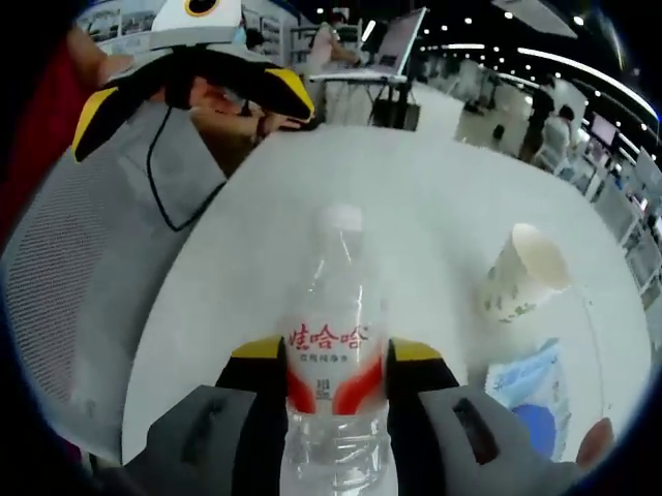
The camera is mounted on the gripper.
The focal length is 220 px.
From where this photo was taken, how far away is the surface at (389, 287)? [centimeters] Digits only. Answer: 19.2
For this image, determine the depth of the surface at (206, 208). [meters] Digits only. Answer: 0.276
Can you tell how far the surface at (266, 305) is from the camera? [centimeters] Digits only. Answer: 17.7
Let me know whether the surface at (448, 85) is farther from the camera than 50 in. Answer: Yep.
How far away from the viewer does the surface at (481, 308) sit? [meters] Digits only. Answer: 0.166
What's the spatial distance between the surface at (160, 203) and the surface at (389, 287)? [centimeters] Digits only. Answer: 28.2
